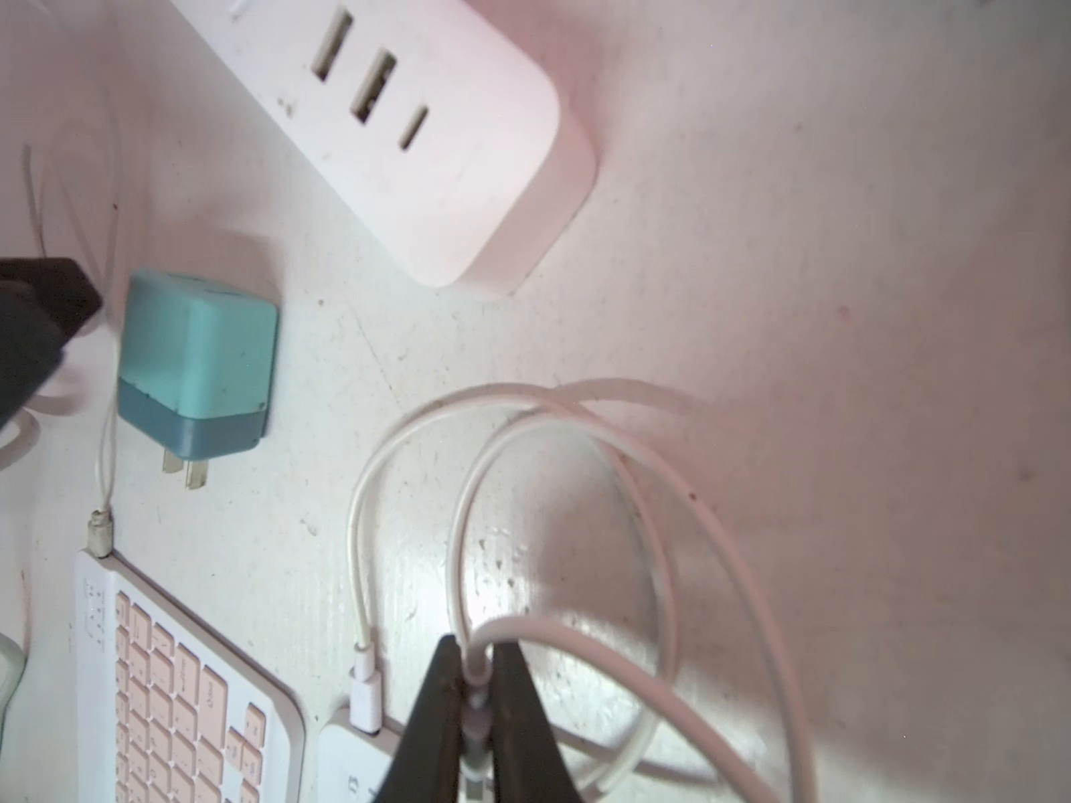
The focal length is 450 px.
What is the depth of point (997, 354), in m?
0.070
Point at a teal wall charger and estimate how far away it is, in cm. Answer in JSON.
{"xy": [197, 344], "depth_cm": 12.4}
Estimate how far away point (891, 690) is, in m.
0.081
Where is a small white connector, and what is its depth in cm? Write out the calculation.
Location: (367, 678)
Edges: (365, 732), (367, 646)
Apparent span = sqrt((367 - 365)^2 + (732 - 646)^2) = 86 px
Actual span ≈ 2.7 cm
Distance from the camera = focal length * actual span / apparent span = 450 * 2.7 / 86 = 14.1 cm
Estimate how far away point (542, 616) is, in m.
0.112
